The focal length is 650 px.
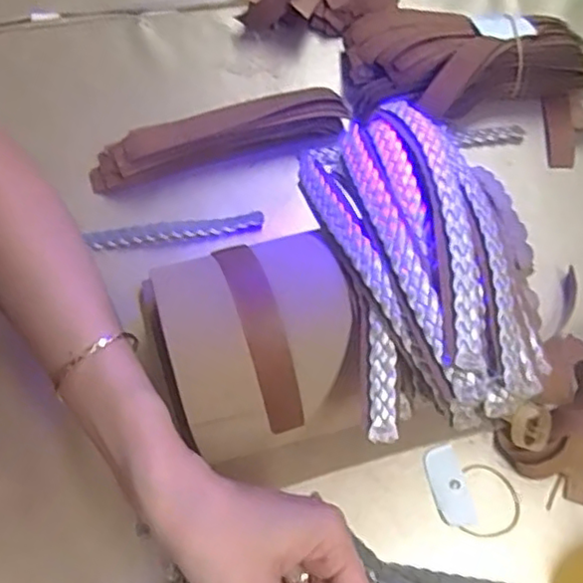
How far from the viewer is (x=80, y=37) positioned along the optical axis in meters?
0.528

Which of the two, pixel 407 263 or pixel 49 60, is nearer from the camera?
pixel 407 263

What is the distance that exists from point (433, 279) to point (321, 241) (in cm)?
6.7

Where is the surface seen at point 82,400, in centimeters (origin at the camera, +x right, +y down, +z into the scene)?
(-10.6, 5.5, 32.1)

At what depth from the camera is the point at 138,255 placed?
45.6cm

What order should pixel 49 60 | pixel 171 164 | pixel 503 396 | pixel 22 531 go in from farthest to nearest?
1. pixel 49 60
2. pixel 171 164
3. pixel 22 531
4. pixel 503 396

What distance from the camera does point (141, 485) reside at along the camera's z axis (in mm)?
291

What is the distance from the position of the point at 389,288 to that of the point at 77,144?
0.282 m

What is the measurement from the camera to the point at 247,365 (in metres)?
0.332

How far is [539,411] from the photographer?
425 mm

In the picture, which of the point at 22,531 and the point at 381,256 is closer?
the point at 381,256

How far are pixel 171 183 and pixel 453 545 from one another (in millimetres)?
310

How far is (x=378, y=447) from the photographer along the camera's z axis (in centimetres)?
41.2

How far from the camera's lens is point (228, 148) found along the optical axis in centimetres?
47.5

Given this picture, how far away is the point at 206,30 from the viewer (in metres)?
0.541

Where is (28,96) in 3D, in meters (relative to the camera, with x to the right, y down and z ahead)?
(-0.202, -0.149, 0.507)

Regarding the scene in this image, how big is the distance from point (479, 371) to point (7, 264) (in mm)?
240

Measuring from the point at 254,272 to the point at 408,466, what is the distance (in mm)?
169

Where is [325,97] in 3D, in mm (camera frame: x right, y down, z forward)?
(25, -140, 490)

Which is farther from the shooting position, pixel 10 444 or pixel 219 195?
pixel 219 195

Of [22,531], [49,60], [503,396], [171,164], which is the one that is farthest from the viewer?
[49,60]

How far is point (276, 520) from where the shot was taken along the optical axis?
294 mm

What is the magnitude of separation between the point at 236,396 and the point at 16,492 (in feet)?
0.561
